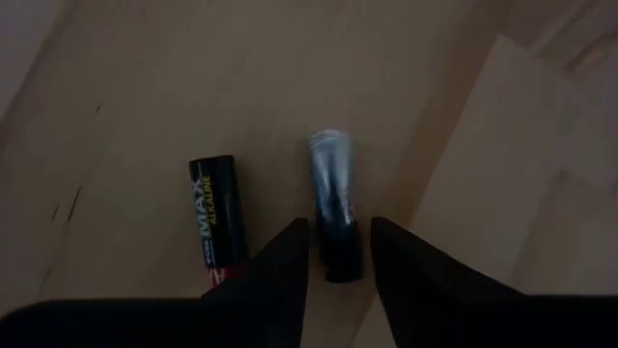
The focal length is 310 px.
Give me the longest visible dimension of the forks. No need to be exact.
Not in view

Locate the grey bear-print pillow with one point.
No grey bear-print pillow in view

